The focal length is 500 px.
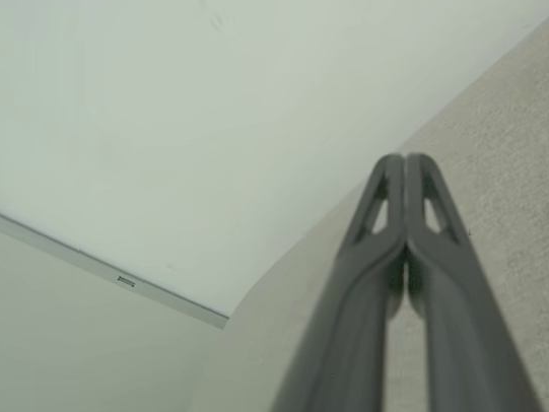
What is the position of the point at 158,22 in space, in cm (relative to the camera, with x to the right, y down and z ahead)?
(-16.3, -26.2, 73.8)

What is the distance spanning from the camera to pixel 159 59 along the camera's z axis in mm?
785

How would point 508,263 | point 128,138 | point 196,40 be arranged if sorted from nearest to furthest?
point 508,263
point 196,40
point 128,138

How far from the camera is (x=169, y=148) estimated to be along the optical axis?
3.011 ft

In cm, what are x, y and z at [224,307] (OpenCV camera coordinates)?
(-10.8, 23.4, 126.6)

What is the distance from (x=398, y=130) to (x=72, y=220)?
0.707m

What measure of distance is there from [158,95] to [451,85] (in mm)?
462

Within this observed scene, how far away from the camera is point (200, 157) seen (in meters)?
0.914

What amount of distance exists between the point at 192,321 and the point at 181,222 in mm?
318

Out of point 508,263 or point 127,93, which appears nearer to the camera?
point 508,263

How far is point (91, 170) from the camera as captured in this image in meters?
1.028

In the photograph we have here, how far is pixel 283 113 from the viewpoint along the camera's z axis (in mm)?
782

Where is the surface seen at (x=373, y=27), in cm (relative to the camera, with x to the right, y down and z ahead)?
(12.6, -23.5, 62.5)

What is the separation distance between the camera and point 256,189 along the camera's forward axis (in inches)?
36.55

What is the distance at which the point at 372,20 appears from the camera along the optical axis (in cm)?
61.9

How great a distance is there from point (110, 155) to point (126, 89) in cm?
17.2

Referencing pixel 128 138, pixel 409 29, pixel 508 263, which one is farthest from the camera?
pixel 128 138

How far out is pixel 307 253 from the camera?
2.141ft

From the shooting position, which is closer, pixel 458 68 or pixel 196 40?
pixel 458 68

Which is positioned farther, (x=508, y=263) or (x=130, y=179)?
(x=130, y=179)

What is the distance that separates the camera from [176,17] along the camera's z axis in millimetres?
723

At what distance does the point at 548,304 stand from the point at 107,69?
769 mm

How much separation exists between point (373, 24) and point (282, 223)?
17.99 inches
